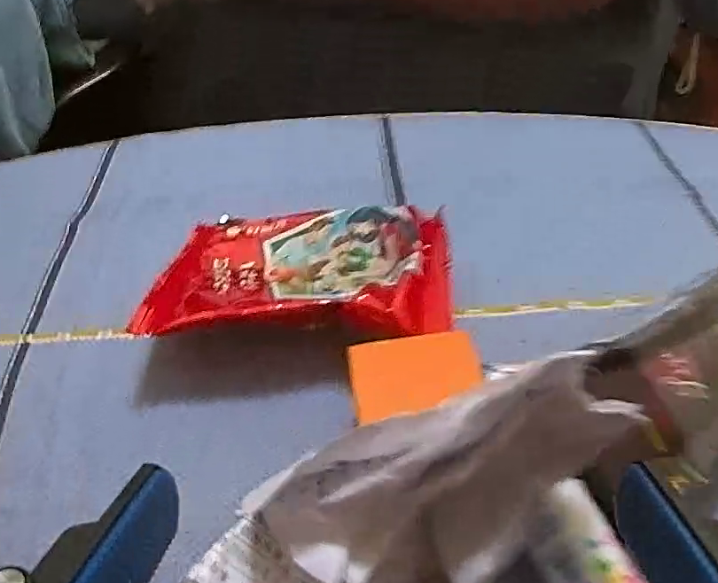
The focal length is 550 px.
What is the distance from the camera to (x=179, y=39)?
56.9 centimetres

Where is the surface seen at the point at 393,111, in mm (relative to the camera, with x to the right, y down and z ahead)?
(30, -167, 483)

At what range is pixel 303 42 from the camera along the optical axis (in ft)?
1.616

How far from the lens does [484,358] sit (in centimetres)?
18.6

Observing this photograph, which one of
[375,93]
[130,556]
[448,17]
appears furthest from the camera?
[375,93]

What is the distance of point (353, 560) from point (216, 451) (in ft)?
0.259

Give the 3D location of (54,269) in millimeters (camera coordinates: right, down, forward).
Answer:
(-144, -11, 229)

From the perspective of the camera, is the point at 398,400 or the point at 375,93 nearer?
the point at 398,400

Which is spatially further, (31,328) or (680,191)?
(680,191)

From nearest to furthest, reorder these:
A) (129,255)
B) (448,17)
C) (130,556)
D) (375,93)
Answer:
(130,556) → (129,255) → (448,17) → (375,93)

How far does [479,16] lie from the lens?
0.389m

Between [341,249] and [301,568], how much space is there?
0.130 metres

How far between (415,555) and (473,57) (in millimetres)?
412

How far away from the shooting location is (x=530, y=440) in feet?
0.328

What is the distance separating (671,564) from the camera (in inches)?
2.91

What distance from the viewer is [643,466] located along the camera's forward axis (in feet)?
0.304

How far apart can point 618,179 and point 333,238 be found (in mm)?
160

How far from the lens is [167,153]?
29.1 cm

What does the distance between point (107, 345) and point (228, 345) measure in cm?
5.0

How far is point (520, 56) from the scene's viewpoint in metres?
0.400

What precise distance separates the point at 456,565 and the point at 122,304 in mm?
169

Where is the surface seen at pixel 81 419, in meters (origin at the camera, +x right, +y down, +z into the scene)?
(-0.100, 0.044, 0.173)

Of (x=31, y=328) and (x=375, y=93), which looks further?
(x=375, y=93)
